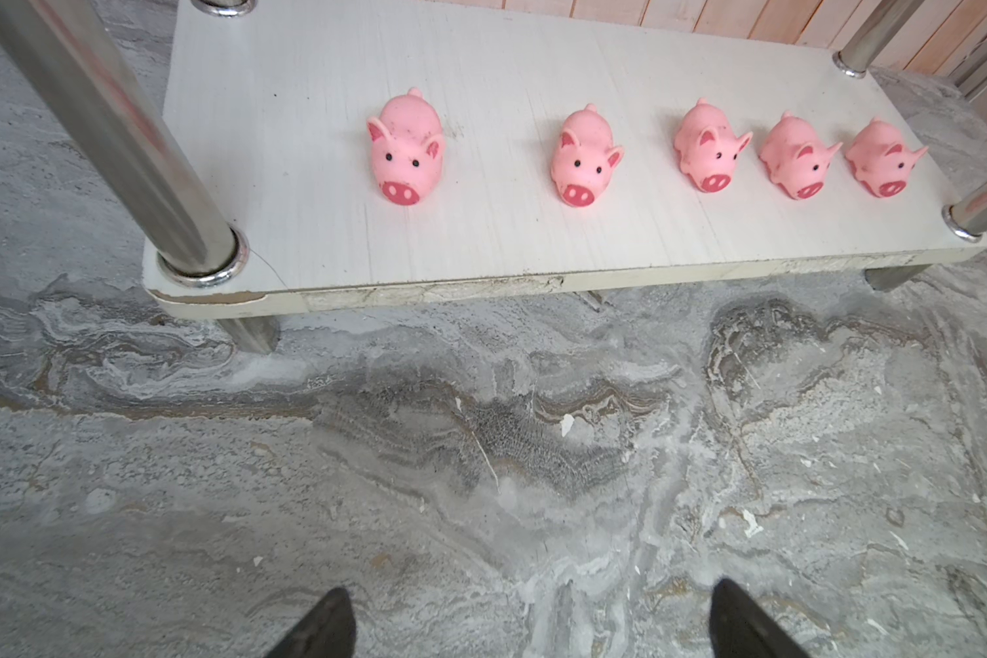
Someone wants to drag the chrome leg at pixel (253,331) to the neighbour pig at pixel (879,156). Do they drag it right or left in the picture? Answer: Right
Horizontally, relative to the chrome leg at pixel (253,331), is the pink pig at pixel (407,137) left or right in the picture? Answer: Right
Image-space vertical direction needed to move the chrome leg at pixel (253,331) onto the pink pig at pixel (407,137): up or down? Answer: Up
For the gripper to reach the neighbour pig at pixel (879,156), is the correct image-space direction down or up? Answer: Up
